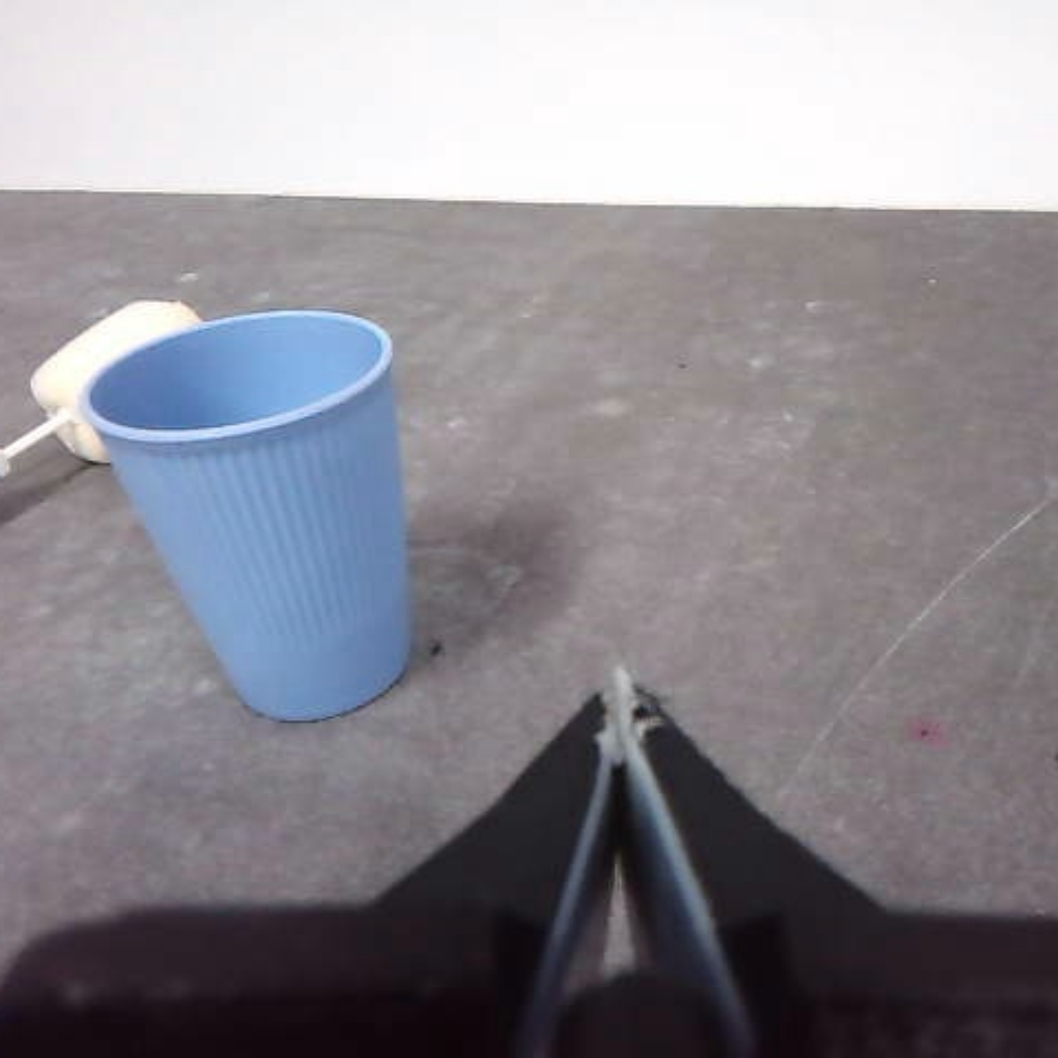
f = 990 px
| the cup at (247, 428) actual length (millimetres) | 124 |
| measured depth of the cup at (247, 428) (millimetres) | 246 |
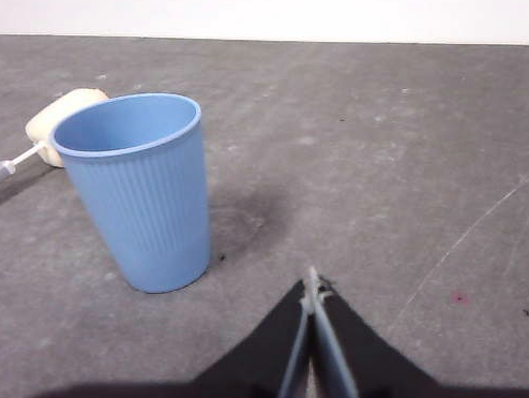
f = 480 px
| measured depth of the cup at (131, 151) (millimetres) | 246 |
